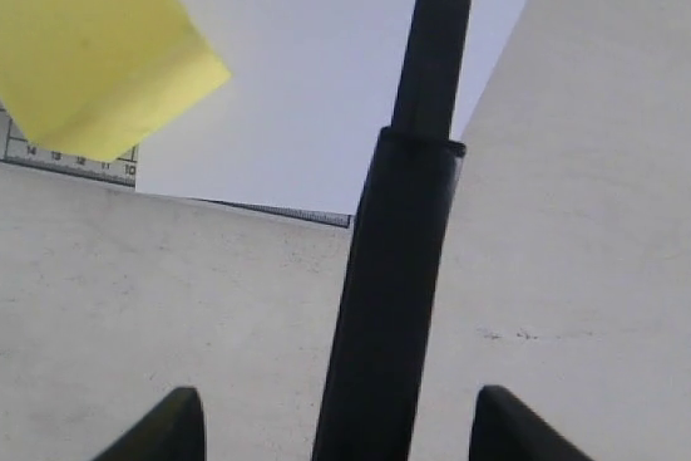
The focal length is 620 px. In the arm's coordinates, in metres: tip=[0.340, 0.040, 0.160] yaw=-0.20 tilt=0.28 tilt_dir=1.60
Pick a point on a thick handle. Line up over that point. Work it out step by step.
Thick handle: at (388, 343)
Where the gripper would land: (338, 430)
Error right in the picture ~ 0.008 m
Error up in the picture ~ 0.020 m
Picture right, in the arm's axes = (cos(yaw), sin(yaw)) = (cos(-0.20), sin(-0.20)) = (0.980, -0.199)
Picture up, in the arm's axes = (-sin(yaw), cos(yaw)) = (0.199, 0.980)
Move = error right * picture right + error up * picture up = 0.008 * (0.980, -0.199) + 0.020 * (0.199, 0.980) = (0.012, 0.018) m
Target = tip + move = (0.340, 0.040) + (0.012, 0.018) = (0.352, 0.058) m
Distance to move = sqrt(0.012**2 + 0.018**2) = 0.022 m
Lined up before the move (within 0.02 m)? 0.022 >= 0.02, so no
